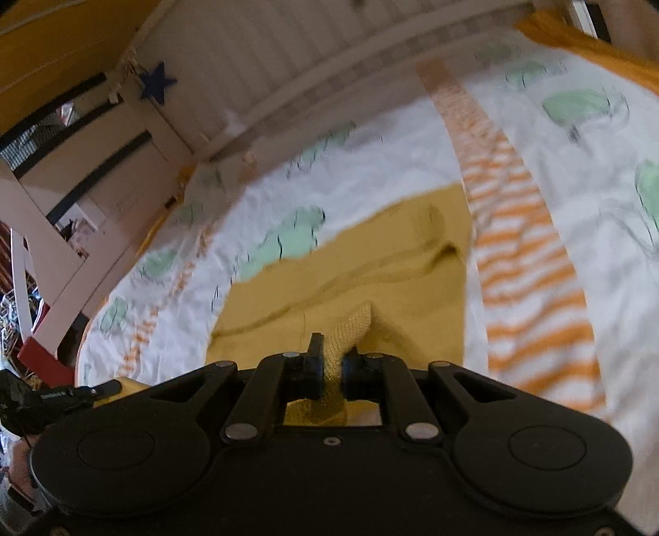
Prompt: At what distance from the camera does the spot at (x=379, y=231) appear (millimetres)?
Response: Somewhere near 408 mm.

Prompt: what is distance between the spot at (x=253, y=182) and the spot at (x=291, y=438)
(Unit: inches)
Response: That's roughly 42.7 in.

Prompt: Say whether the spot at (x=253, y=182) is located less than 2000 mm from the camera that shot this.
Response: yes

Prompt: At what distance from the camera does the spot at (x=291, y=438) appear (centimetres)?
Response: Depth: 5.6 cm.

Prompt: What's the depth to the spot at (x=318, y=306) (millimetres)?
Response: That's 371 mm.

